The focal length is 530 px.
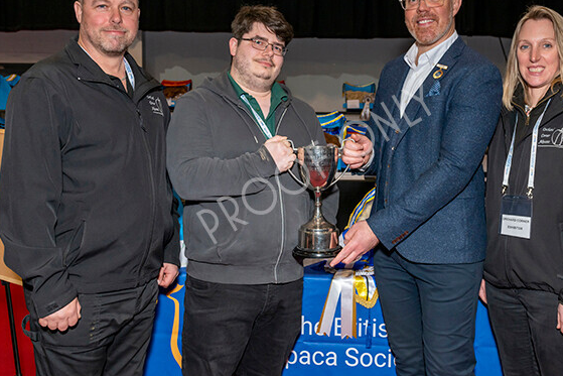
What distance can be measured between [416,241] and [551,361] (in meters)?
0.55

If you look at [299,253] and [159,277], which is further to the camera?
[159,277]

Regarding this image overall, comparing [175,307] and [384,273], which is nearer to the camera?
[384,273]

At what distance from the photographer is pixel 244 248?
176 centimetres

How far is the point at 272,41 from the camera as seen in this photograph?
1.81 meters

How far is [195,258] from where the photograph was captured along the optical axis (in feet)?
5.97

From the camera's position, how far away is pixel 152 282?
187cm

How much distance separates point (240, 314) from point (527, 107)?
1199mm

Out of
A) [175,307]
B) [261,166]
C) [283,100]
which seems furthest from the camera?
[175,307]

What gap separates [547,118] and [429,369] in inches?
36.0

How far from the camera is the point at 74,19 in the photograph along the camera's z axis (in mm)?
7085

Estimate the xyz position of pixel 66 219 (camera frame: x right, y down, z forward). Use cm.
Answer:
(-65, 9, 167)

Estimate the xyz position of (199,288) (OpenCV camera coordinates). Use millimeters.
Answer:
(-268, 332, 1809)

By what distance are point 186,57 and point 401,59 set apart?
22.9 ft

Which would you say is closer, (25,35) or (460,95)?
(460,95)

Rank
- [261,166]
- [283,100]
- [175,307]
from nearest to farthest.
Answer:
[261,166], [283,100], [175,307]

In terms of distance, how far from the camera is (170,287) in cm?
231

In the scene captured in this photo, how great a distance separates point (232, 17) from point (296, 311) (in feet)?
18.8

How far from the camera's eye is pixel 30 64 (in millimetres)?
8520

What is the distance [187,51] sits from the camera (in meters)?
8.49

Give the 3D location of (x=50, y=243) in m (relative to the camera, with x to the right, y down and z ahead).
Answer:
(-0.67, 0.16, 1.61)

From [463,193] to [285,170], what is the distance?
60 cm

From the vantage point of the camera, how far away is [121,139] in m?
1.71
